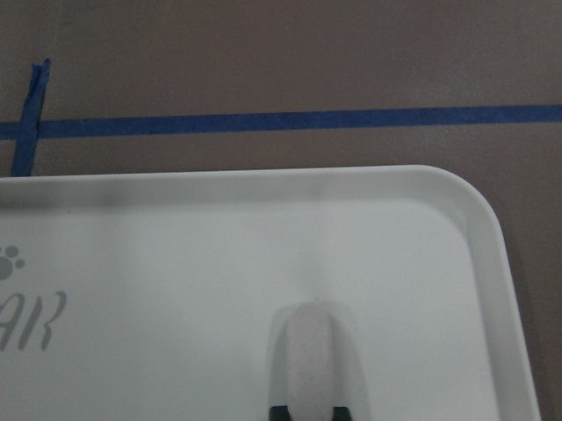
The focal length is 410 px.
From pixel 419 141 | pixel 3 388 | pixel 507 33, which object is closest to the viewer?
pixel 3 388

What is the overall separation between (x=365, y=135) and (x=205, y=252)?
0.095m

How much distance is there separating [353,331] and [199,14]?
0.601 ft

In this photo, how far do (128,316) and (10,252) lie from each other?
2.41 inches

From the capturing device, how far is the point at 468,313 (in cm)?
17.1

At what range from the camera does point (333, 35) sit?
21.9cm

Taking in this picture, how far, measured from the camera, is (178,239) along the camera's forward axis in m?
0.181

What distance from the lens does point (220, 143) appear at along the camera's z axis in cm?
19.8

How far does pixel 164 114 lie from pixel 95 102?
36 millimetres

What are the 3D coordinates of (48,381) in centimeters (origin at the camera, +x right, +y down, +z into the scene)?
(-9.3, 6.7, 16.2)

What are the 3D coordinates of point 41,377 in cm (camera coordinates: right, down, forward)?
(-9.6, 6.6, 16.3)

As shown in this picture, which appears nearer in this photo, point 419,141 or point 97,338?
point 97,338

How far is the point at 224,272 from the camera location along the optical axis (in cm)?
17.6

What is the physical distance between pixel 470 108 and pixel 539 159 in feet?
0.133

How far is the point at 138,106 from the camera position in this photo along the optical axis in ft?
0.672

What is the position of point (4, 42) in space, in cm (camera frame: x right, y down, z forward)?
(-14.9, -9.2, 21.8)

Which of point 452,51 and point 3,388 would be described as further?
point 452,51

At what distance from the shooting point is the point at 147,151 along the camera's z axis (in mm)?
197

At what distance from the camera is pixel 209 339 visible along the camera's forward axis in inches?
6.59

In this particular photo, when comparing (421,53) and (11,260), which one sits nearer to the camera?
(11,260)

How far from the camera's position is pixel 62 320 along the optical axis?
0.557ft

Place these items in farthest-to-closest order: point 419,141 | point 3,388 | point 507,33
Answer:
point 507,33, point 419,141, point 3,388

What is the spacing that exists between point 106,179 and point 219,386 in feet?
0.324
